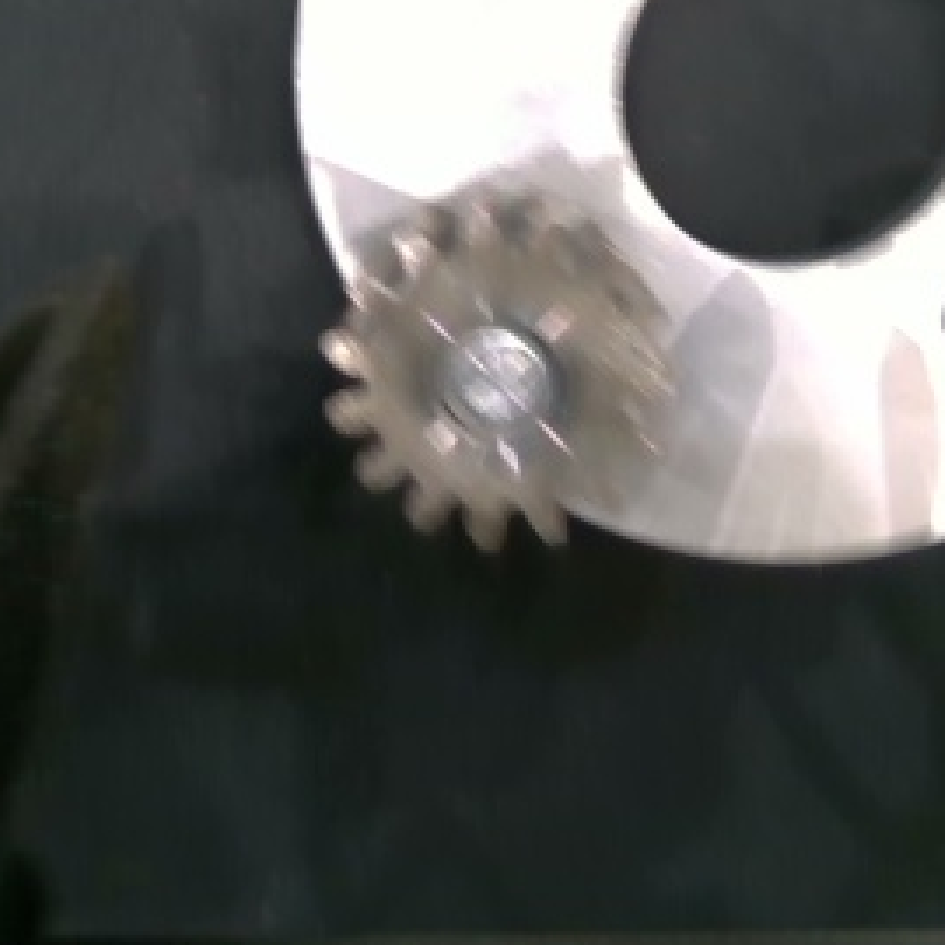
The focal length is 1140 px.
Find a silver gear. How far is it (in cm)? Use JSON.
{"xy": [498, 351], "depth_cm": 14.7}
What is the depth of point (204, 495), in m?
0.182
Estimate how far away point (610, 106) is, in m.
0.163
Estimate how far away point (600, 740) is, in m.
0.187
